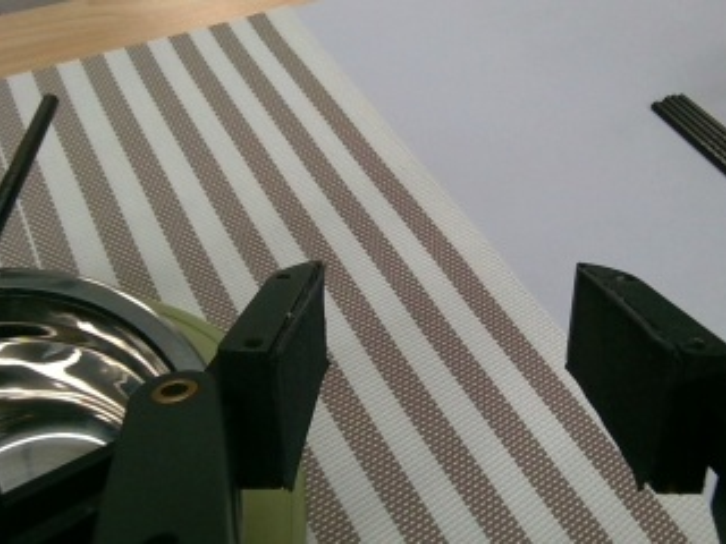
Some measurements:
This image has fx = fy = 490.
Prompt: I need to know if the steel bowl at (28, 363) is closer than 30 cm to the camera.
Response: Yes.

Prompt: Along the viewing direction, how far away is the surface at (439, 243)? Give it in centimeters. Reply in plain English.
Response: 21.2 cm from the camera.

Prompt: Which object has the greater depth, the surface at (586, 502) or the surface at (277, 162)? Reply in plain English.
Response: The surface at (277, 162) is the more distant one.

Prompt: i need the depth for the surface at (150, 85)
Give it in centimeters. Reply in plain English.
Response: Depth: 26.1 cm.

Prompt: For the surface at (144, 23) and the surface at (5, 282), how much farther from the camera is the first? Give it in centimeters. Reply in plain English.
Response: Roughly 18.0 cm farther from the camera.

